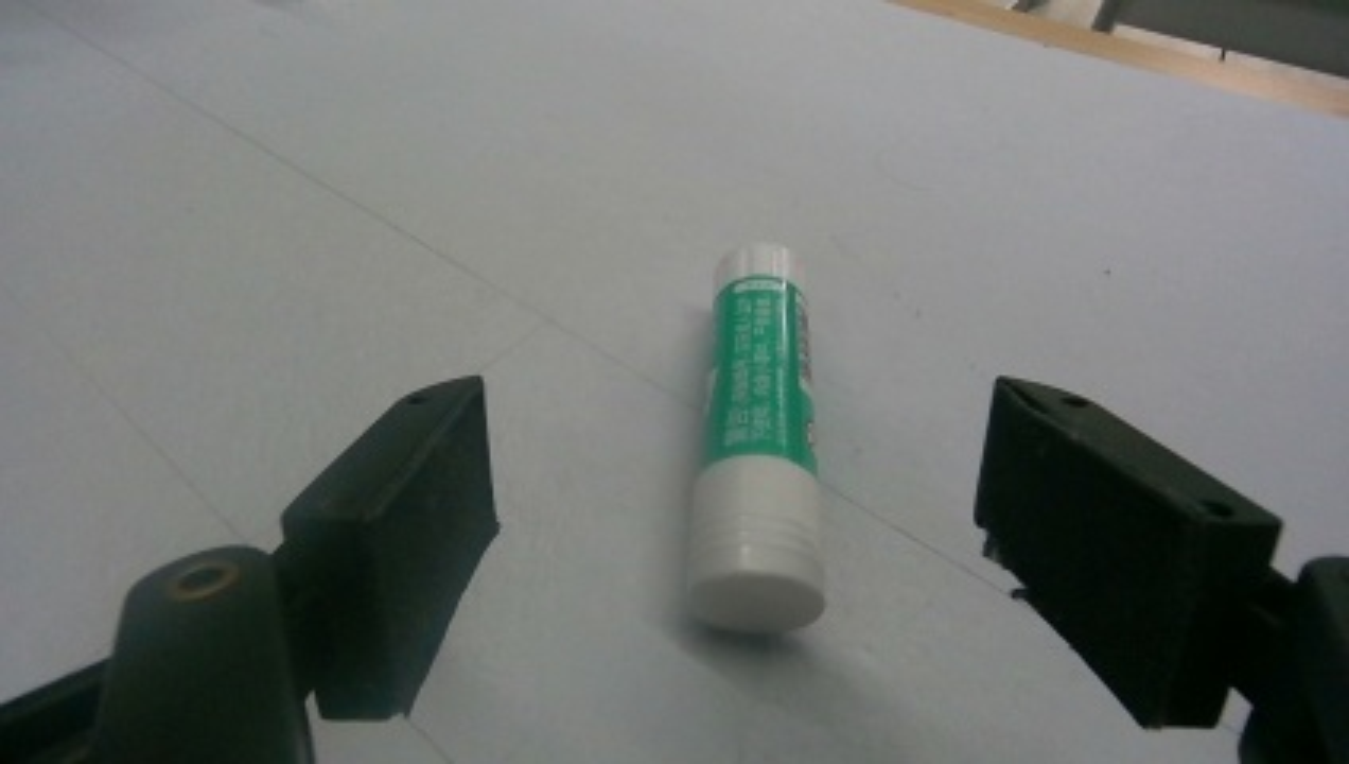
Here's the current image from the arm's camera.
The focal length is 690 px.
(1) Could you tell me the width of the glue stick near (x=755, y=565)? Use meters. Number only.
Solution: 0.022
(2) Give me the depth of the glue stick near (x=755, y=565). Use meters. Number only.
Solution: 0.124
